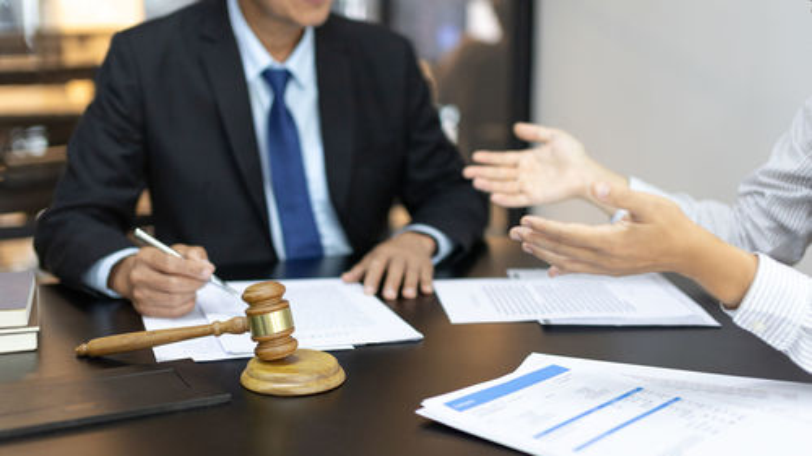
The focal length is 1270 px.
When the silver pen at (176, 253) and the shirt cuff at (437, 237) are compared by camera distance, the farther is the shirt cuff.
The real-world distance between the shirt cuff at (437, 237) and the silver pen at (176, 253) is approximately 42.5cm.
